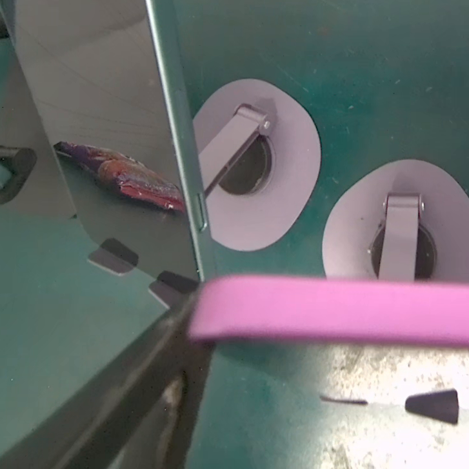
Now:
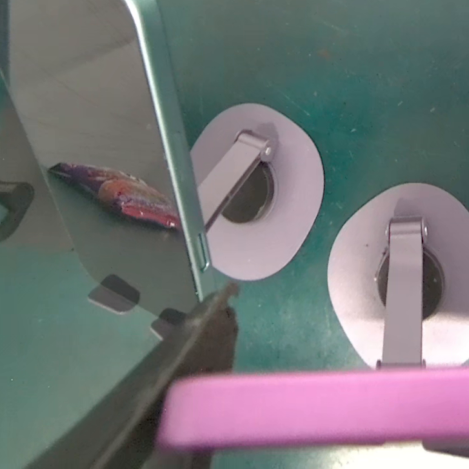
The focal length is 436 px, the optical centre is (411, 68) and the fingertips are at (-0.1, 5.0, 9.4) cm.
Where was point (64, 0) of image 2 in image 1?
out of view
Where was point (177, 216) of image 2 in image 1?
[176, 176]
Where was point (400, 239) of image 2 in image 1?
[397, 211]
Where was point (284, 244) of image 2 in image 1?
[280, 216]
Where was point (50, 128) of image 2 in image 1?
[53, 107]
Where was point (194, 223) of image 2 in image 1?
[193, 183]
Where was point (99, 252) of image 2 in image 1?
[99, 221]
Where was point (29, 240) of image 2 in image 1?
[32, 205]
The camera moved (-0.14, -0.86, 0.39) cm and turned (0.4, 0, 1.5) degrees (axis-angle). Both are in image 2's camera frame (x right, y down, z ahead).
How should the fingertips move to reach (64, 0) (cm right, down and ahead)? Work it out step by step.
Match in image 1: out of view, so can't triangulate
Depth ≈ 11.4 cm
Right of the camera = (x − centre x) × depth ÷ focal length = (64 − 411) × 11.4 ÷ 436 = -9.1 cm
Down from the camera = (y − centre y) × depth ÷ focal length = (0 − 68) × 11.4 ÷ 436 = -1.8 cm
Offset = (right, down, depth) − fingertips = (-9.1, -1.8, 11.4) − (-0.1, 5.0, 9.4) = (-9.0, -6.8, 2.0) cm
Between the fingers? no
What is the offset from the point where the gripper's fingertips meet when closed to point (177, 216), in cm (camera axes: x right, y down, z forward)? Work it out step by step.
Match in image 1: (176, 176)
Lens distortion: small, but non-square pixels can throw off triangulation
Depth ≈ 14.0 cm
Right of the camera ≈ -7.6 cm
Down from the camera ≈ 4.5 cm
Offset = (right, down, depth) − fingertips = (-7.6, 4.5, 14.0) − (-0.1, 5.0, 9.4) = (-7.5, -0.5, 4.6) cm
Between the fingers? no
